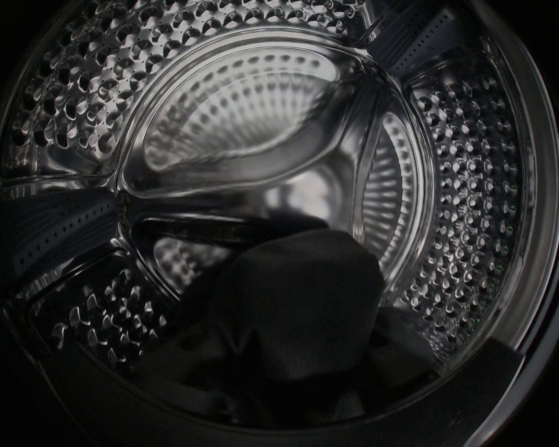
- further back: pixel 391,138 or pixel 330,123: pixel 391,138
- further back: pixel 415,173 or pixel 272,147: pixel 415,173
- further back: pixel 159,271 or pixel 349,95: pixel 159,271
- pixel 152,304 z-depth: 0.150 m
